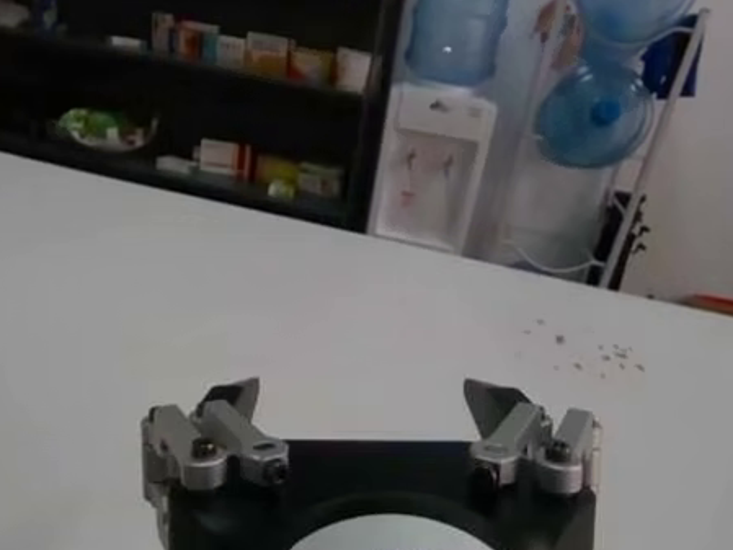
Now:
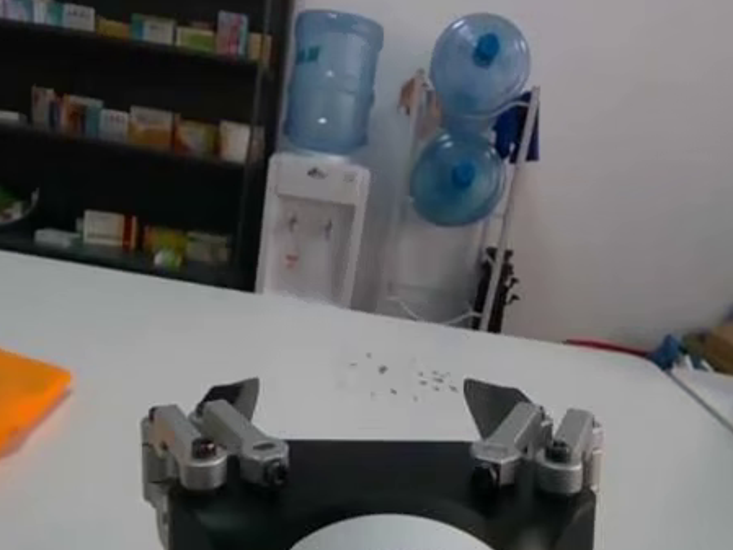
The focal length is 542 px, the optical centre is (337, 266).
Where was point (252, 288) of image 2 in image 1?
[363, 224]
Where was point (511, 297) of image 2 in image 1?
[638, 246]
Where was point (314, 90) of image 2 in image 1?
[442, 14]
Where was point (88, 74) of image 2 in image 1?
out of view
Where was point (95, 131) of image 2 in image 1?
[212, 58]
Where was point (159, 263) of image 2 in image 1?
[272, 194]
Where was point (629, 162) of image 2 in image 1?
out of view
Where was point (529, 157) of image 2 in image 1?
[684, 92]
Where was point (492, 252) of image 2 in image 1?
[624, 197]
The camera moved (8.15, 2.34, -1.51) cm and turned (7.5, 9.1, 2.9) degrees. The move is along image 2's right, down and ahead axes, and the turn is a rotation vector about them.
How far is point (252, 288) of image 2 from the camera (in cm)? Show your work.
Match in image 1: (363, 224)
Lens distortion: small
With the camera's turn undone = (363, 224) rotated by (-7.5, -9.1, -2.9) degrees = (276, 296)
Parallax in x = 276 - 252 = 24 px
Pixels from centre = 276 - 337 = -61 px
Depth = (focal length * move right - pixels from centre * move ahead) / parallax = (542 * 8.15 - (-61) * (-1.51)) / 24 = (4417.3 - 92.11) / 24 = 4325.19 / 24 = 180.2 cm
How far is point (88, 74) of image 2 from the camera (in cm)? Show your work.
Match in image 1: out of view, so can't triangulate
Depth by eye ~ 184.4 cm
